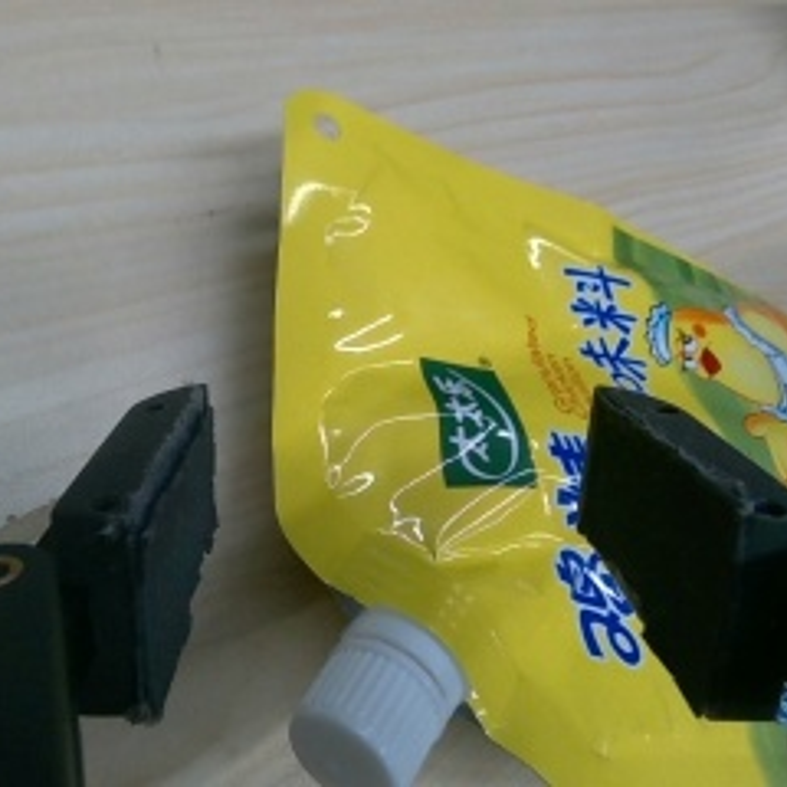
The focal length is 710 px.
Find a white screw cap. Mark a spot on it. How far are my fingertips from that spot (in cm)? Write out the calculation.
Where the fingertips would meet: pixel (398, 441), depth ≈ 11.4 cm
White screw cap: pixel (375, 716), depth ≈ 10.6 cm
Ahead = object depth − fingertip depth = 10.6 − 11.4 = -0.8 cm
Right of the fingertips ≈ -0.4 cm
Down from the fingertips ≈ 4.1 cm
Straight-line distance = √(ahead² + right² + down²) = √((-0.8)² + (-0.4)² + 4.1²) = 4.2 cm
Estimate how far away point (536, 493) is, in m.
0.140
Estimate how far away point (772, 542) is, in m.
0.069
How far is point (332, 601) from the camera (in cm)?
14.6
